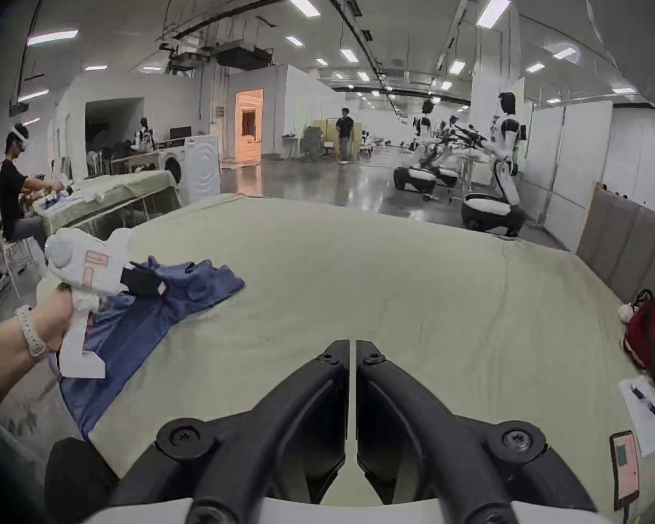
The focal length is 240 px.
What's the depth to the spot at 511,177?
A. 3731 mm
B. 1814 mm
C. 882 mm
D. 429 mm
B
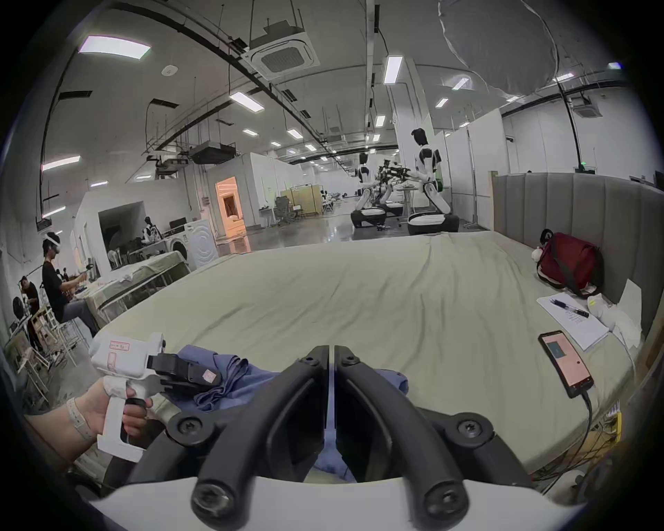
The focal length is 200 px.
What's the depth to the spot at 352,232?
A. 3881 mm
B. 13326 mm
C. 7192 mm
A
